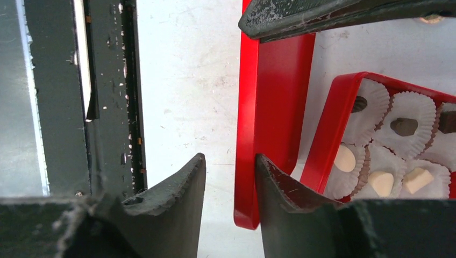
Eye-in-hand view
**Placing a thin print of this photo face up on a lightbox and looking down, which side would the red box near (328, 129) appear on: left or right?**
right

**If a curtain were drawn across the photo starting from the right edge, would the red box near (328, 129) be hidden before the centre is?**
yes

